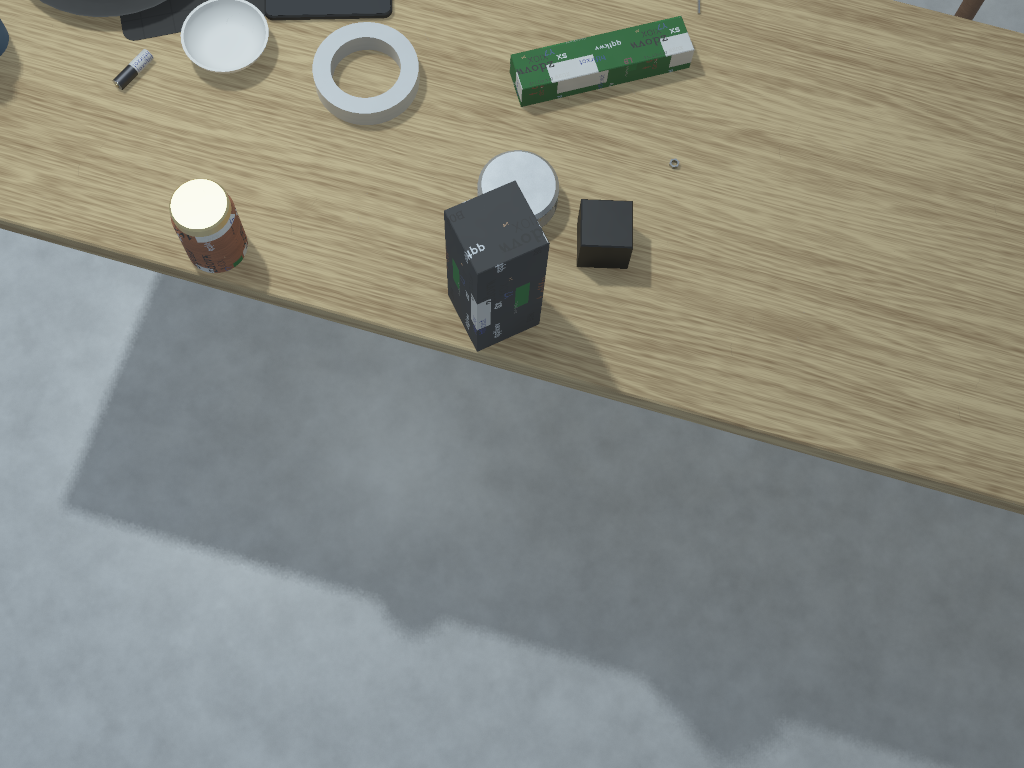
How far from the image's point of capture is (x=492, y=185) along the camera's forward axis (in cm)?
131.3

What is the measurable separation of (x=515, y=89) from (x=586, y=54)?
86mm

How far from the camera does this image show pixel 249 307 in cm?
195.5

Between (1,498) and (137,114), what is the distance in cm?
74.4

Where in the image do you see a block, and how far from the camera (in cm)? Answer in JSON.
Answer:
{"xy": [604, 233], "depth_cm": 127.9}

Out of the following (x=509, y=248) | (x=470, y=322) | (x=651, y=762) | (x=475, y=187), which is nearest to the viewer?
(x=509, y=248)

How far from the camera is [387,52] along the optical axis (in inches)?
54.98

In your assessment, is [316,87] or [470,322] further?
[316,87]

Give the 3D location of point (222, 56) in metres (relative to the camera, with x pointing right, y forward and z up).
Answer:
(-0.317, 1.390, 0.359)

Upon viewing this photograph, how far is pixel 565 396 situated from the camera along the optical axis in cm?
192.2

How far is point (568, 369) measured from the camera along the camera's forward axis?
4.222 ft

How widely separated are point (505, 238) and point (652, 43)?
0.384 m

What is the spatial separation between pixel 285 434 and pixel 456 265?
2.568ft

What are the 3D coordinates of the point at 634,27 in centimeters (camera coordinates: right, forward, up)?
(13.3, 137.9, 38.8)

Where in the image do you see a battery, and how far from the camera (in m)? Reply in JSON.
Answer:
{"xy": [133, 69], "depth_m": 1.372}

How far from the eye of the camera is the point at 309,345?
1937mm

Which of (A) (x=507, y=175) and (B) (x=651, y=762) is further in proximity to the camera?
(B) (x=651, y=762)

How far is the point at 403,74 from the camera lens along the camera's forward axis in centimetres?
136.6

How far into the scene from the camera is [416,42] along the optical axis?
4.618 ft
